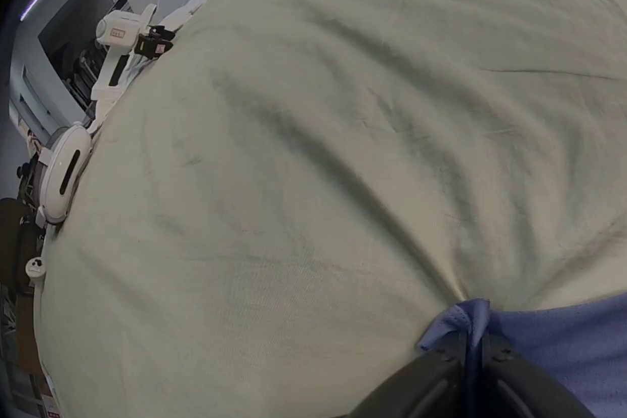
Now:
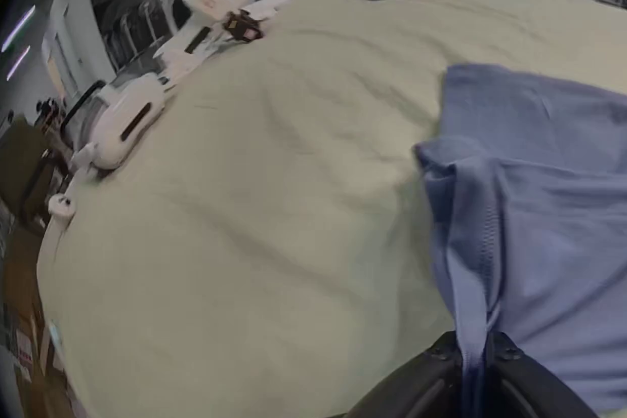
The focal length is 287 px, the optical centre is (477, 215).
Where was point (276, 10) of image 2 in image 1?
[191, 14]
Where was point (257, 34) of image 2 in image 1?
[167, 46]
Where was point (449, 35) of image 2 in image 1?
out of view
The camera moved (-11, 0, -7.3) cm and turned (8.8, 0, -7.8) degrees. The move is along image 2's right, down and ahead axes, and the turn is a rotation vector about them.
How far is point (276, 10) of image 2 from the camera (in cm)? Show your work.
Match in image 1: (191, 14)
Lens distortion: too large to triangulate
Depth ~ 48.5 cm
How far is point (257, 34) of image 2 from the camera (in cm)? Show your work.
Match in image 1: (167, 46)
Lens distortion: too large to triangulate
Depth ~ 37.7 cm
